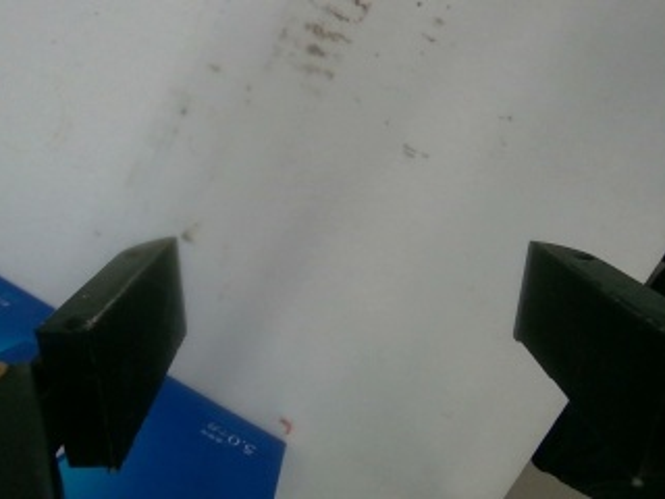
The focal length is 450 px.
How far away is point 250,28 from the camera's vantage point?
262 millimetres

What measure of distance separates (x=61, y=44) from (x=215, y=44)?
95 millimetres

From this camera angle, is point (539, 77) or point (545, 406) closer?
point (539, 77)

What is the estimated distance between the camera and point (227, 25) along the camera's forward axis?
262 millimetres

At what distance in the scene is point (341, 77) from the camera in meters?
0.266

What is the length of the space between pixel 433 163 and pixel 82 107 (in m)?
0.216

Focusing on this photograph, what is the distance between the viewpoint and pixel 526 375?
0.285 m

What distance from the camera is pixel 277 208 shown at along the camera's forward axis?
27.4cm

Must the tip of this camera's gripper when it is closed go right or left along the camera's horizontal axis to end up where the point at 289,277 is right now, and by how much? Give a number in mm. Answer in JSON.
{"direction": "left", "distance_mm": 29}

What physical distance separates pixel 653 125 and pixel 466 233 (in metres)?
0.121

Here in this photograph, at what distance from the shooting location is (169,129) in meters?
0.269

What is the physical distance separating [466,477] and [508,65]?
254 mm

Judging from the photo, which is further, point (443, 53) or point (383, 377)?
point (383, 377)

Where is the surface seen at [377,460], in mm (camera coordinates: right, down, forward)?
(28, 136, 291)

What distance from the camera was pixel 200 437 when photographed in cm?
24.3

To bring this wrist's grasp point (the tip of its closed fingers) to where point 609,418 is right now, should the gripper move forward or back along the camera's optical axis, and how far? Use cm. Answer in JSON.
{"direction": "back", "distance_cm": 3.4}

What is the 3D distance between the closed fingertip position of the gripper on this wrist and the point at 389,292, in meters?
0.169

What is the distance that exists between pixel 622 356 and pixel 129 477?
19.6 cm

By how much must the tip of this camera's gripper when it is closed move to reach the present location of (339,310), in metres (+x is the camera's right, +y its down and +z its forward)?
(0.001, 0.030, 0.166)

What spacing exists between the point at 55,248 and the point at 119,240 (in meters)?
0.043

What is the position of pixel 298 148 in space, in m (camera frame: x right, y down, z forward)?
(-0.021, -0.060, 0.270)

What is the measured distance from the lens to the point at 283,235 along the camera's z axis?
0.904ft

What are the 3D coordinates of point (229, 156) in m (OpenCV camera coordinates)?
(-0.063, -0.056, 0.270)

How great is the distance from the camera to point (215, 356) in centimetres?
28.4
